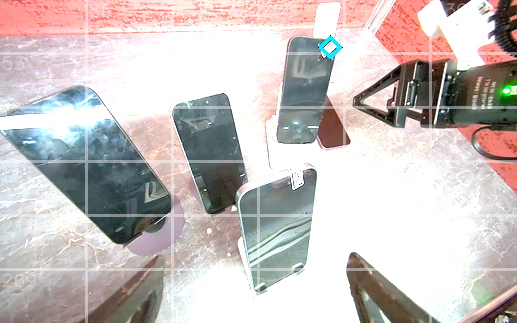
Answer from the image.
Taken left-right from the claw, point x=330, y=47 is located 4.0 in to the right.
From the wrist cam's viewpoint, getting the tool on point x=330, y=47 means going up.
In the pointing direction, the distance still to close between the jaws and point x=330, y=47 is 9.0 in.
